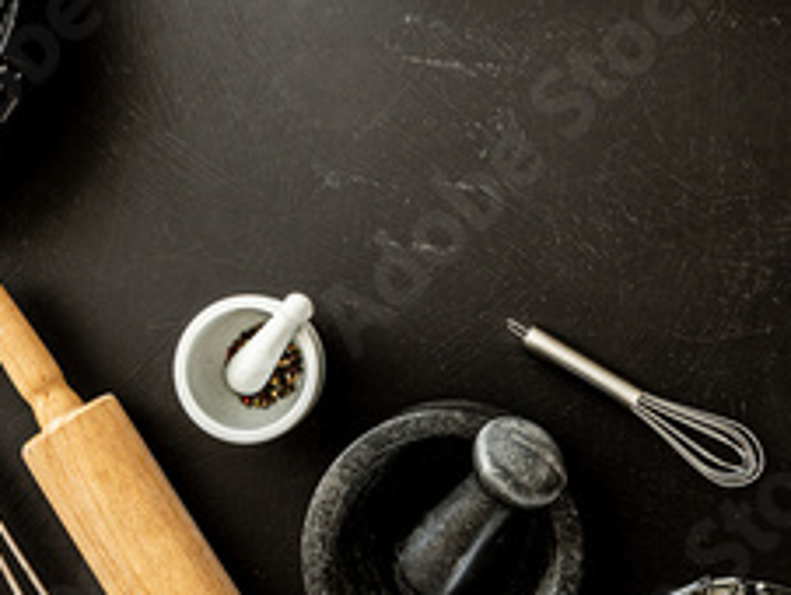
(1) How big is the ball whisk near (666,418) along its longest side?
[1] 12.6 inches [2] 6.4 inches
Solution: 2
